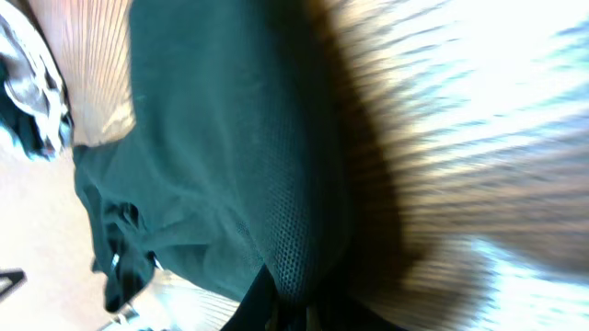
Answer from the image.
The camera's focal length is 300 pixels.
(1) How far back from the lens is point <247, 127>? Report lengths in millimetres. Leave out the unit.
Solution: 96
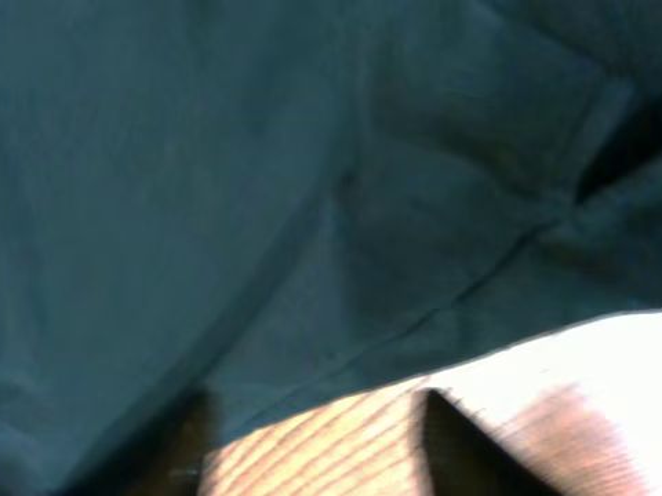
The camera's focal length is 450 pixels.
(2) How far back from the lens is point <181, 314>? Report lengths in millimetres. Leave out the unit.
Solution: 218
